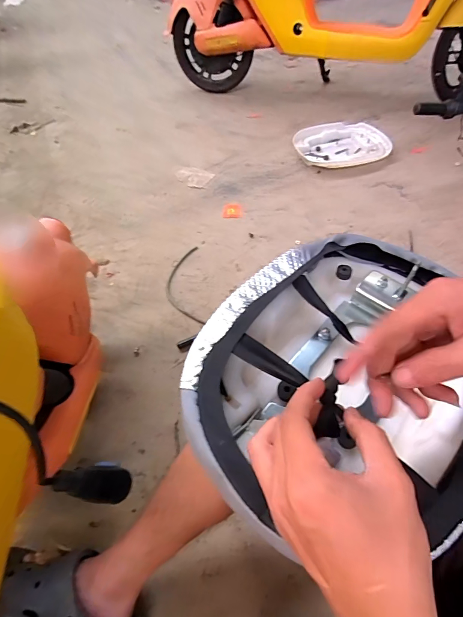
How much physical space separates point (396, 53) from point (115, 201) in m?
1.316

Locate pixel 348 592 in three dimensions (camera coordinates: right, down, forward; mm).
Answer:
(58, 139, 171)

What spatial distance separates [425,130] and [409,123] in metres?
0.086

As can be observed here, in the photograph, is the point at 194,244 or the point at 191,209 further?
the point at 191,209

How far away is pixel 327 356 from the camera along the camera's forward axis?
36.9cm

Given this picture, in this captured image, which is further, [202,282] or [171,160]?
[171,160]

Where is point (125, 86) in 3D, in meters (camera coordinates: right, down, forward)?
(-0.515, -1.091, 1.708)

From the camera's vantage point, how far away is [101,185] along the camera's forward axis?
1.278m

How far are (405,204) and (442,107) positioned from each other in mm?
305

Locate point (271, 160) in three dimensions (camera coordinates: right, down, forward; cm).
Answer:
(15.4, -56.2, 128.6)

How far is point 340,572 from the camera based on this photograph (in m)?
0.173

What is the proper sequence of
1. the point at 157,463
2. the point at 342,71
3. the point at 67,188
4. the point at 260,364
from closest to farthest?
the point at 260,364
the point at 157,463
the point at 67,188
the point at 342,71

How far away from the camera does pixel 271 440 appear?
0.240 metres

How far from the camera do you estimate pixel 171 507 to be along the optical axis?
0.489 meters

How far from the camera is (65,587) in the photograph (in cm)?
49.9

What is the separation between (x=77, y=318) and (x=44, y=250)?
114 millimetres

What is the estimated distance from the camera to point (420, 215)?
1.060 m

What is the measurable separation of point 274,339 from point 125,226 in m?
0.881

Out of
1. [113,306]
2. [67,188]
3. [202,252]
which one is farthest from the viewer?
[67,188]

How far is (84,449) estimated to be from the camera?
0.706 m

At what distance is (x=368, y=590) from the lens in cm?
16.6

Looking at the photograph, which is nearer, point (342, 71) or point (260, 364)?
point (260, 364)

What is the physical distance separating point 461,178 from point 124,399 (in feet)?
4.267
